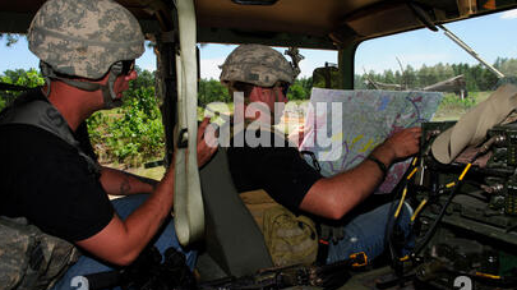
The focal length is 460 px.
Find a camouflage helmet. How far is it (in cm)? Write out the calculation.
Pixel: (84, 35)
Edge pixels: (28, 31), (143, 38)
Size in the image = √((143 − 28)² + (38 − 31)²) = 115 px
Real size ≈ 31.6 cm
Distance = focal length × real size ÷ size in the image = 460 × 31.6 ÷ 115 = 126.4 cm
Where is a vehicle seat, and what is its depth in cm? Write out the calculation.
Pixel: (229, 224)
Edge pixels: (217, 150), (241, 275)
Size in the image = √((241 − 217)² + (275 − 150)²) = 127 px
Real size ≈ 37.4 cm
Distance = focal length × real size ÷ size in the image = 460 × 37.4 ÷ 127 = 135.5 cm
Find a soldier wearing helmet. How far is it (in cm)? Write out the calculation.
Pixel: (300, 175)
Edge pixels: (226, 60), (382, 249)
Size in the image = √((382 − 226)² + (249 − 60)²) = 245 px
Real size ≈ 77.1 cm
Distance = focal length × real size ÷ size in the image = 460 × 77.1 ÷ 245 = 144.8 cm
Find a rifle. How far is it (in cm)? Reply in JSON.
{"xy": [235, 289], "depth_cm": 121.3}
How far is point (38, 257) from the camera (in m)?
1.17
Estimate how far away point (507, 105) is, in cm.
109.2
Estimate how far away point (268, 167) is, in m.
1.44
